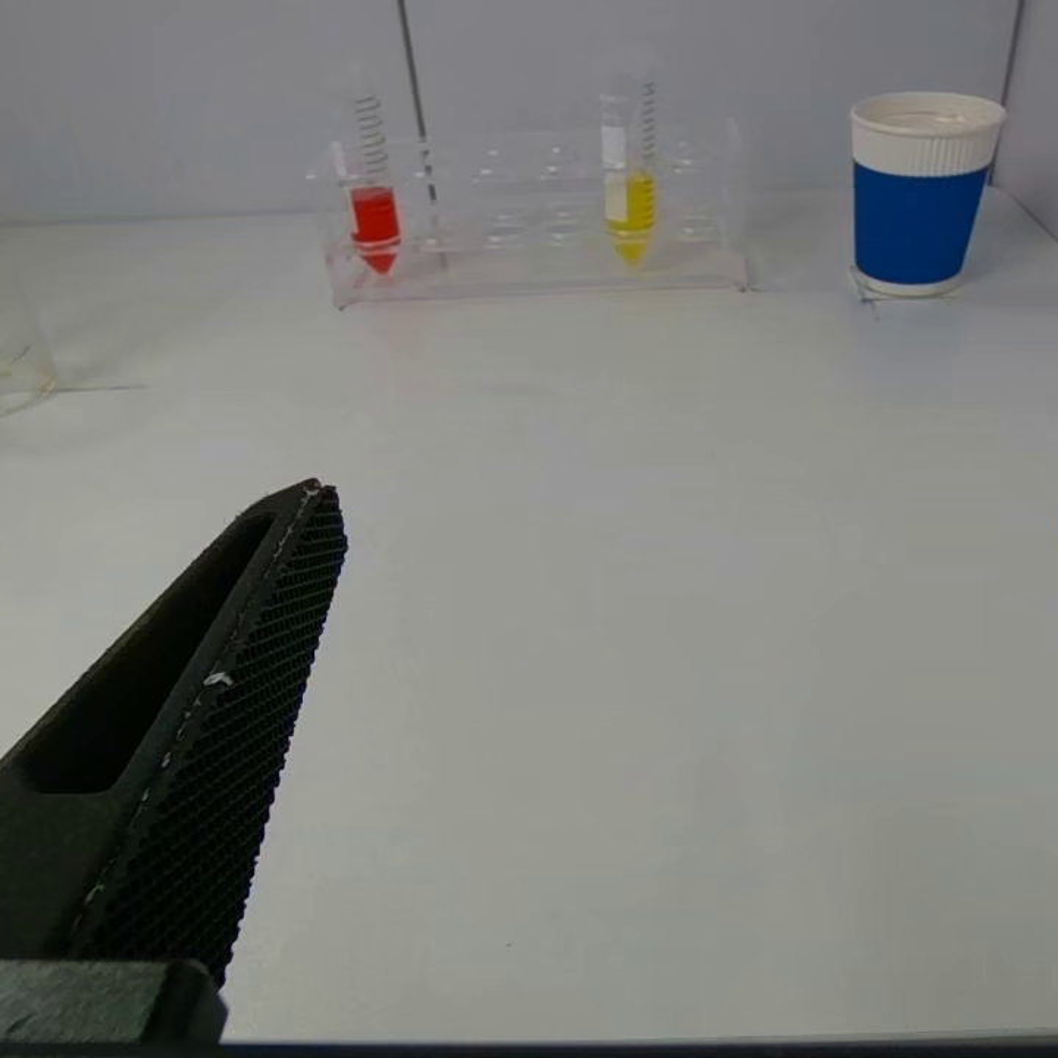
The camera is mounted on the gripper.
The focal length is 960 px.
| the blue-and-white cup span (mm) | 110 |
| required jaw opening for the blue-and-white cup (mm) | 63 |
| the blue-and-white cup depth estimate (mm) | 463 |
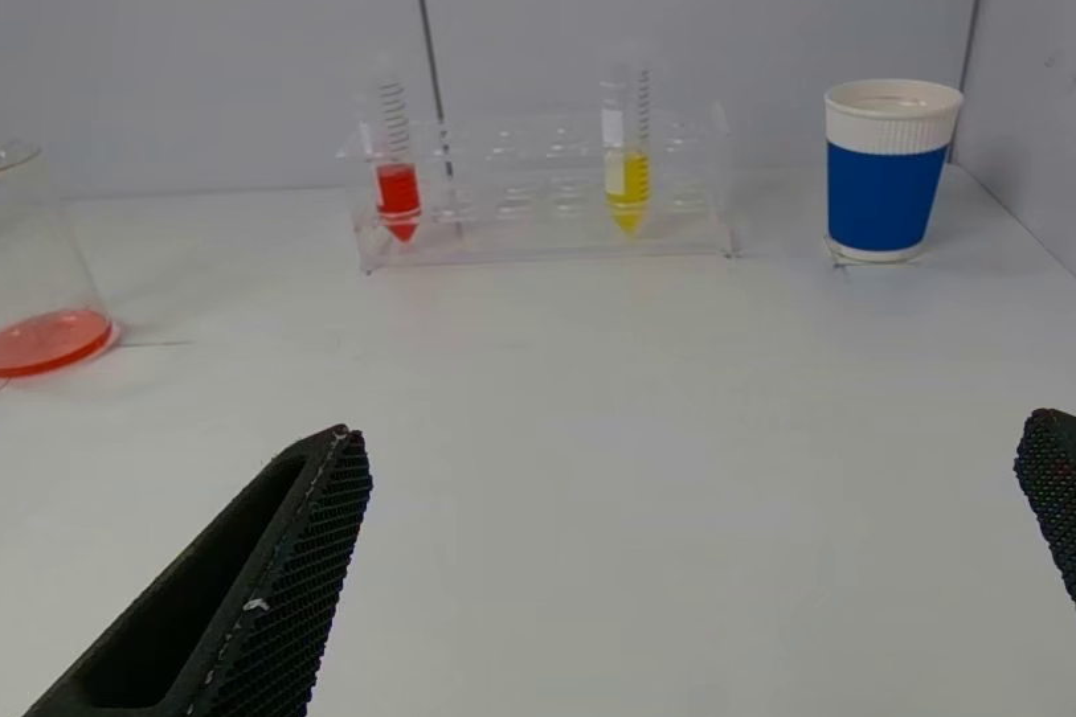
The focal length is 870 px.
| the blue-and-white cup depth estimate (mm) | 506 |
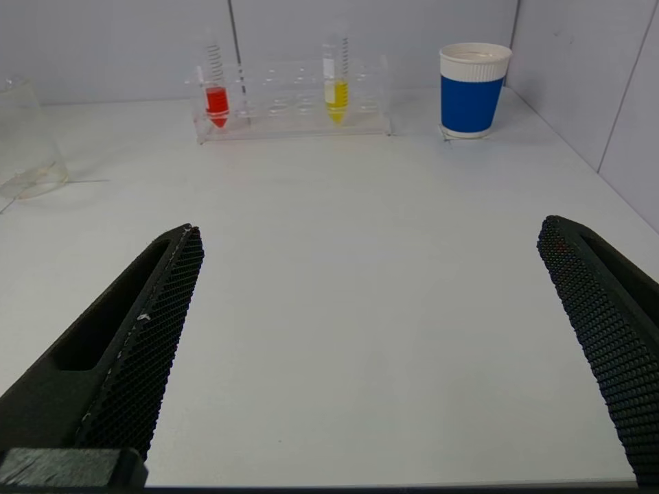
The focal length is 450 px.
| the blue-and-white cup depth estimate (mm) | 463 |
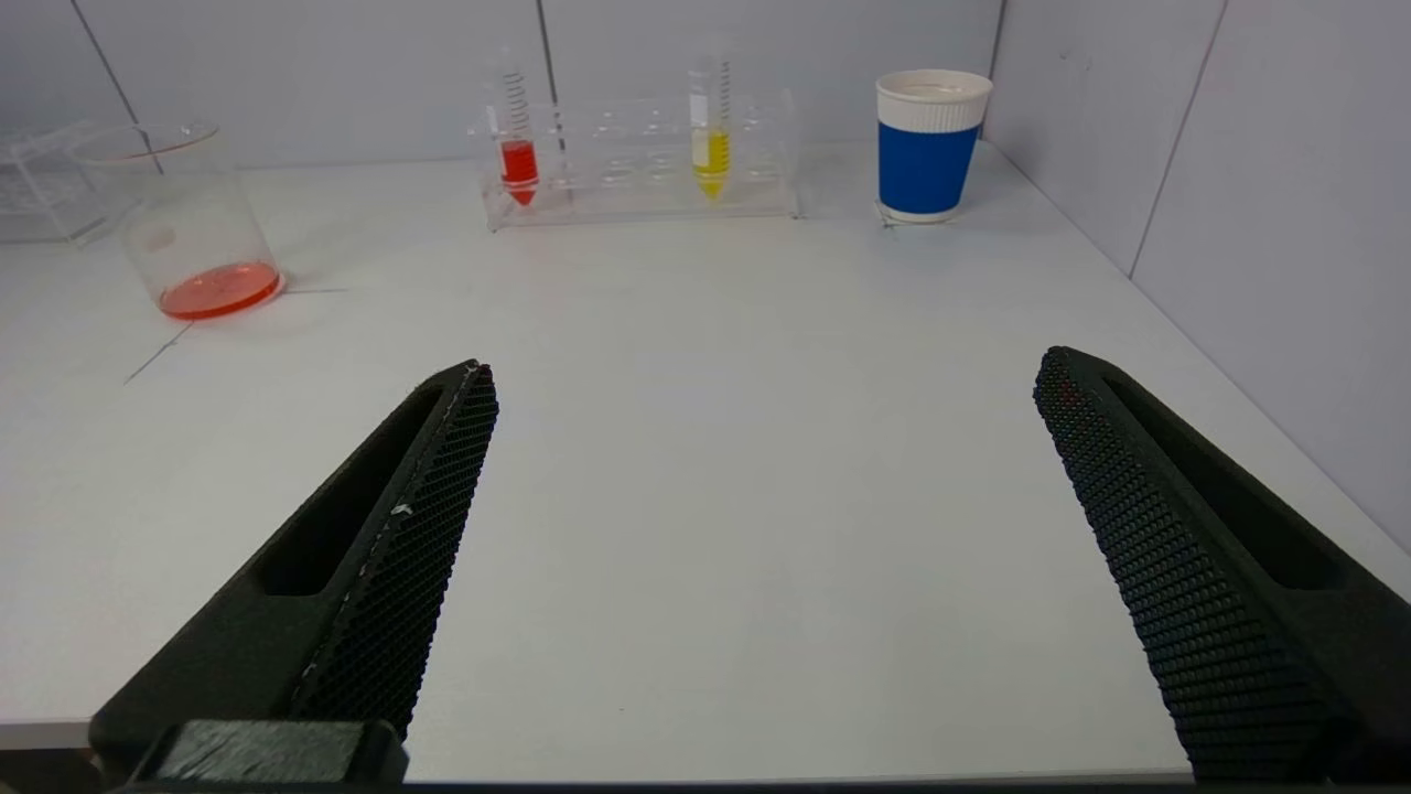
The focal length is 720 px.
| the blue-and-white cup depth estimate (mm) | 463 |
